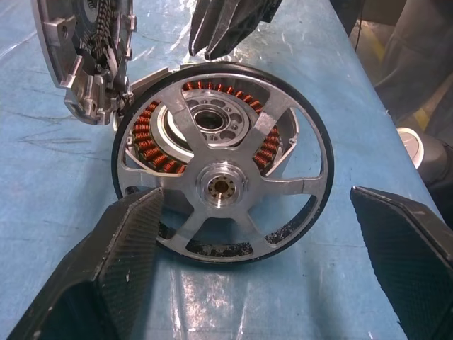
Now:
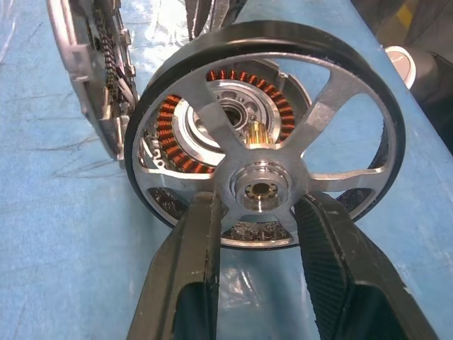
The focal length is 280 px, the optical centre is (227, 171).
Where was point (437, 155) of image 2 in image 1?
hidden
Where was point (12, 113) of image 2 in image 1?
[12, 80]
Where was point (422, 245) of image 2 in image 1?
hidden
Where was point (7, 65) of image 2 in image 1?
[29, 44]
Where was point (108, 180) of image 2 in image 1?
[73, 157]
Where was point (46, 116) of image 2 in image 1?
[42, 89]
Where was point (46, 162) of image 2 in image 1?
[21, 126]
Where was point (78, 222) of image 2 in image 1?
[23, 188]
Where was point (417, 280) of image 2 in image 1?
out of view
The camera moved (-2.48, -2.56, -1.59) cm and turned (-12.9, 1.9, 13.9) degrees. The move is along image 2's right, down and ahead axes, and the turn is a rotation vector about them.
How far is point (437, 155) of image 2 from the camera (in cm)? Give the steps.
Match in image 1: hidden, so can't triangulate
Depth by eye ≈ 18.4 cm
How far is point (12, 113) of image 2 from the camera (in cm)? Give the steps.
Match in image 1: (12, 80)
Lens distortion: too large to triangulate
Depth by eye ≈ 18.5 cm
